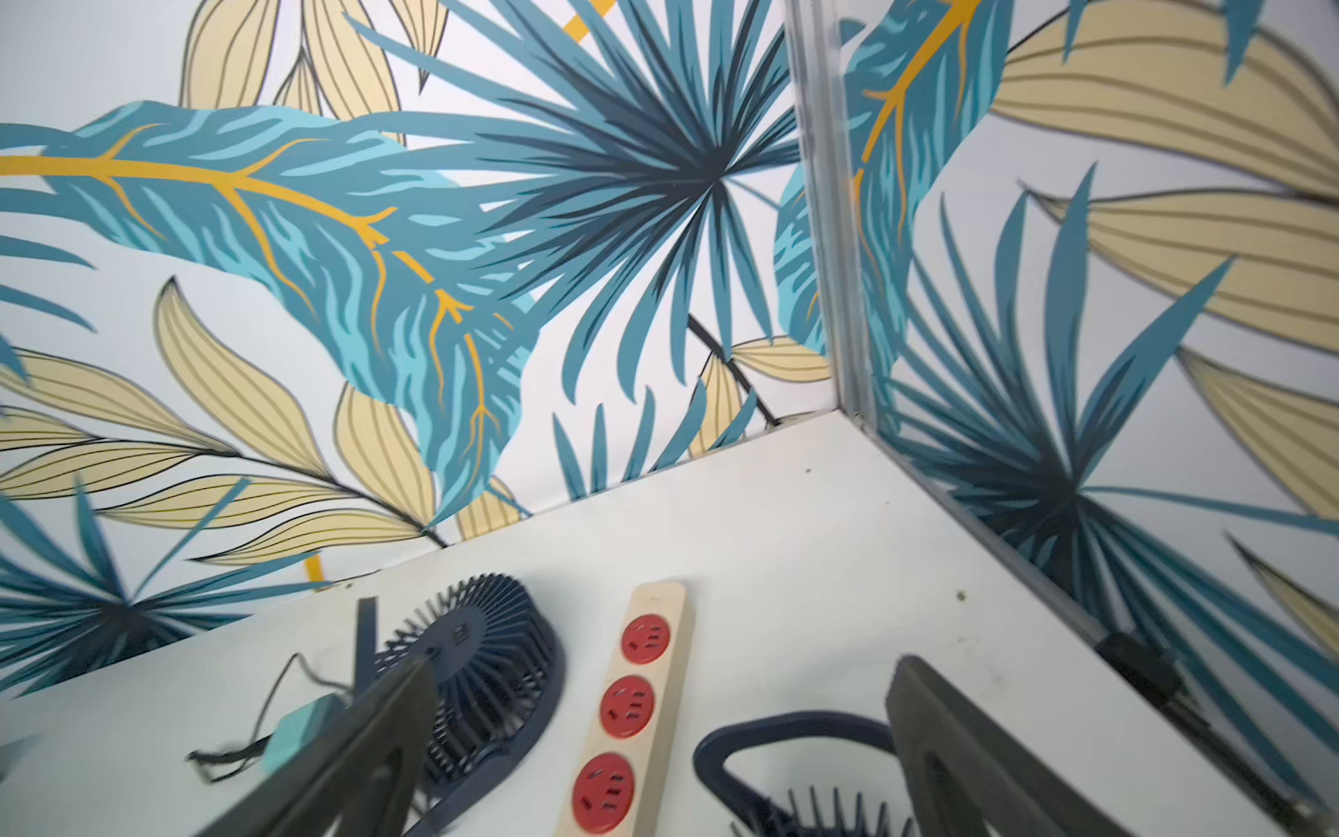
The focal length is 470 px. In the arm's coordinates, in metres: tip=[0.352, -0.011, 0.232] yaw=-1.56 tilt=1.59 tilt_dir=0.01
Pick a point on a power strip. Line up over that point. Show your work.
Power strip: pixel (611, 806)
Spot straight below the gripper: below the image
Error right in the image ≈ -0.087 m
Error up in the image ≈ 0.085 m
Image right, in the arm's axes = (cos(yaw), sin(yaw)) = (cos(-1.56), sin(-1.56)) = (0.011, -1.000)
Image up, in the arm's axes = (-sin(yaw), cos(yaw)) = (1.000, 0.011)
Move = error right * image right + error up * image up = -0.087 * (0.011, -1.000) + 0.085 * (1.000, 0.011) = (0.084, 0.088) m
Target = tip + move = (0.352, -0.011) + (0.084, 0.088) = (0.436, 0.077) m
Length of the move = sqrt(0.084^2 + 0.088^2) = 0.122 m
Already lined up (within 0.02 m)? 0.122 >= 0.02, so no
